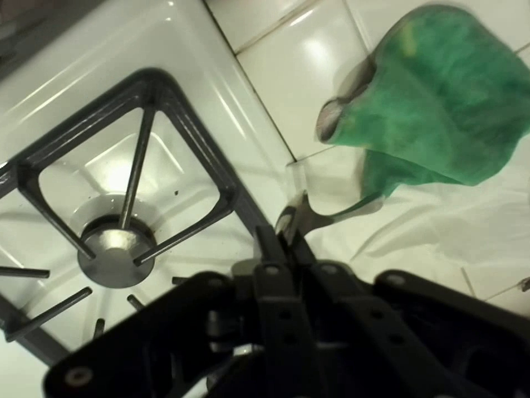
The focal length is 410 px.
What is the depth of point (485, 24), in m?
0.291
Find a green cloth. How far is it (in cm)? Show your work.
Pixel: (452, 102)
Edges: (374, 72), (492, 175)
Apparent size = sqrt((492 - 374)^2 + (175 - 72)^2) = 157 px
True size ≈ 11.1 cm
Depth = focal length * true size / apparent size = 410 * 11.1 / 157 = 29.0 cm
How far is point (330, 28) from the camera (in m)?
0.284
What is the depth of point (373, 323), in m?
0.095
